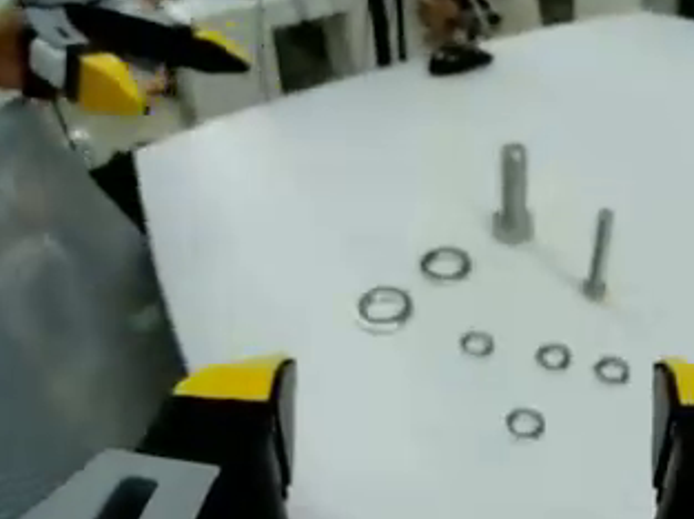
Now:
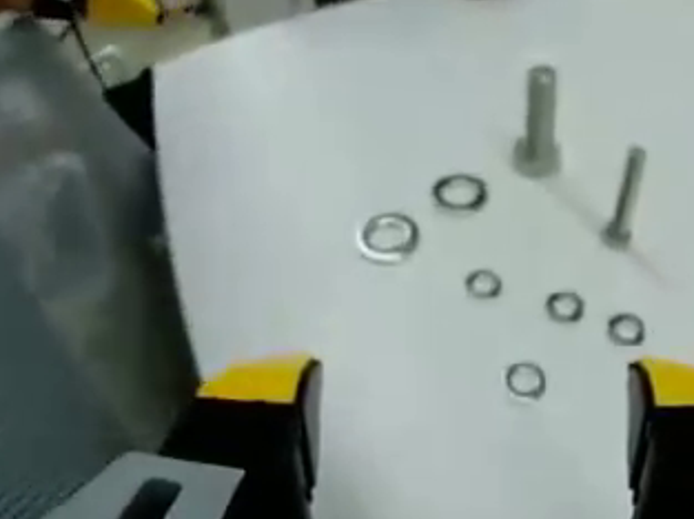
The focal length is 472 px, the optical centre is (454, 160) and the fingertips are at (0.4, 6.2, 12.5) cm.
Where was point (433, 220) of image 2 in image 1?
[424, 291]
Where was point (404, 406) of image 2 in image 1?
[415, 457]
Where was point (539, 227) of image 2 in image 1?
[522, 289]
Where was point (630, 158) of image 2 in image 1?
[601, 220]
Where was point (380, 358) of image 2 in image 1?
[387, 416]
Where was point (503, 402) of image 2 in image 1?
[503, 445]
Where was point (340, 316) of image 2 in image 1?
[342, 380]
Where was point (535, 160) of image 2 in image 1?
[513, 229]
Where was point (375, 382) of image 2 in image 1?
[378, 439]
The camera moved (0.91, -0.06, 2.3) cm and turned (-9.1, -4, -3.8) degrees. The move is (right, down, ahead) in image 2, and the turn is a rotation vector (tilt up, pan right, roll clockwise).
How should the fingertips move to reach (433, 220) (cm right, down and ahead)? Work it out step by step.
Same point in image 1: (424, 291)
Lens distortion: too large to triangulate
Depth by eye ≈ 26.9 cm
Right of the camera = (x - centre x) * depth / focal length = (433 - 454) * 26.9 / 472 = -1.2 cm
Down from the camera = (y - centre y) * depth / focal length = (220 - 160) * 26.9 / 472 = 3.4 cm
From the fingertips = (right, down, depth) - fingertips = (-1.2, 3.4, 26.9) - (0.4, 6.2, 12.5) = (-1.6, -2.8, 14.4) cm
Would the fingertips close on that exact spot? no
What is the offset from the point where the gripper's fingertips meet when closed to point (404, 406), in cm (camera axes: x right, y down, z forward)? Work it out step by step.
Same point in image 1: (415, 457)
Lens distortion: too large to triangulate
Depth by eye ≈ 17.8 cm
Right of the camera ≈ -2.1 cm
Down from the camera ≈ 10.3 cm
From the fingertips = (right, down, depth) - fingertips = (-2.1, 10.3, 17.8) - (0.4, 6.2, 12.5) = (-2.5, 4.1, 5.3) cm
Would the fingertips close on that exact spot? no
